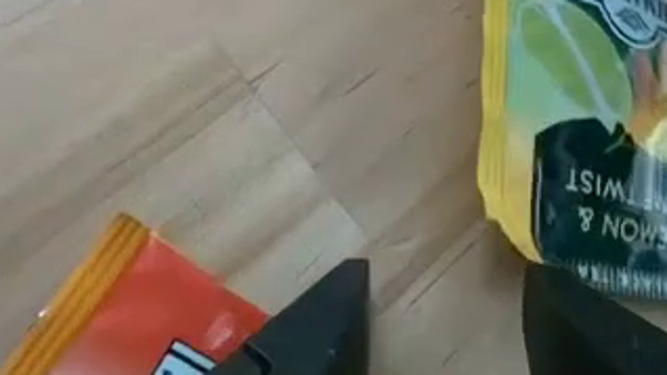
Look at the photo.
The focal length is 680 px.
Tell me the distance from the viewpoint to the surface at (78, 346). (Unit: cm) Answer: 9.7 cm.
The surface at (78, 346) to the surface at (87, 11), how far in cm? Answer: 5.0 cm.
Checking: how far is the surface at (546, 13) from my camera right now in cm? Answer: 12.8 cm.
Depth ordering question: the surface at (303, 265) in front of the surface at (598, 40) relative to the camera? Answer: Yes.
